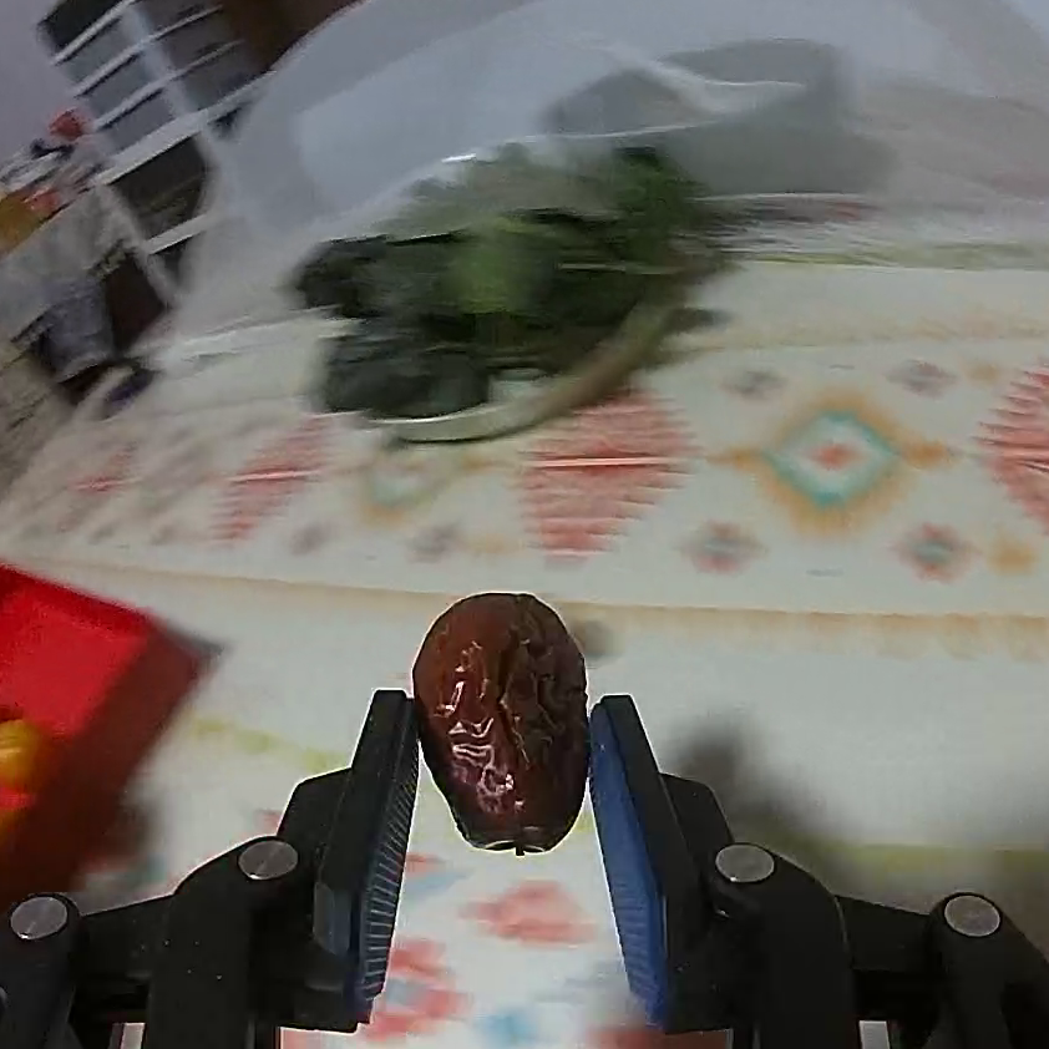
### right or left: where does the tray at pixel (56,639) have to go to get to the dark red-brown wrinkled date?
Right.

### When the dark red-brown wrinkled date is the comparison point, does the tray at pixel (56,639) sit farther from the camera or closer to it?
Farther.

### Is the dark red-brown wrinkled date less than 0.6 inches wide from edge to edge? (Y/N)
N.

